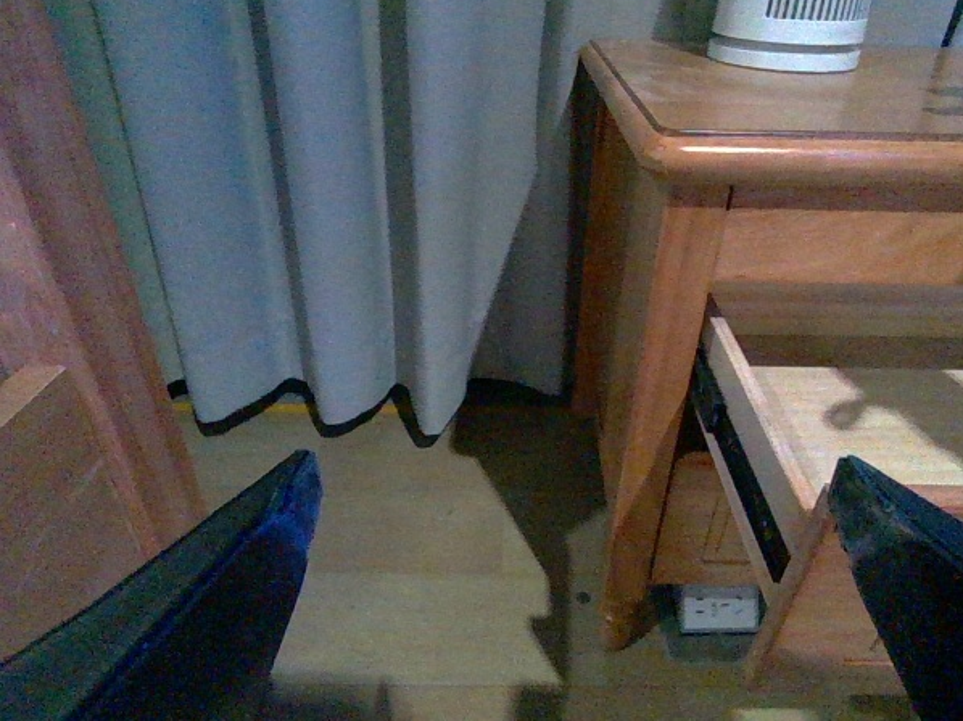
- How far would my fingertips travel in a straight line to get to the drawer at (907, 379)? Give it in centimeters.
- 43 centimeters
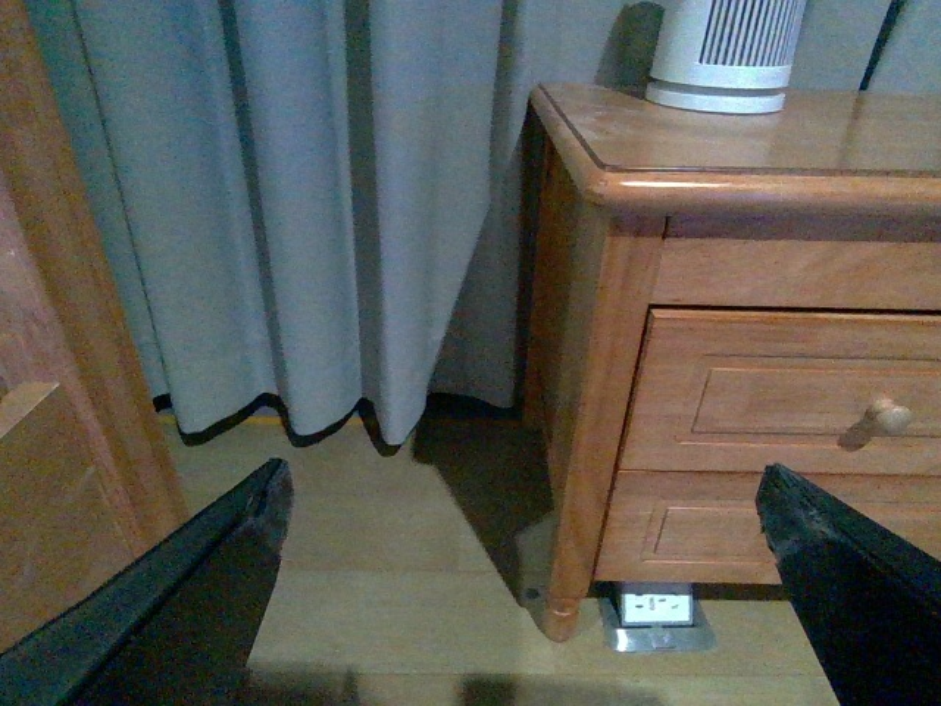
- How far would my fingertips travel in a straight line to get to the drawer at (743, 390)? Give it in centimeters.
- 38 centimeters
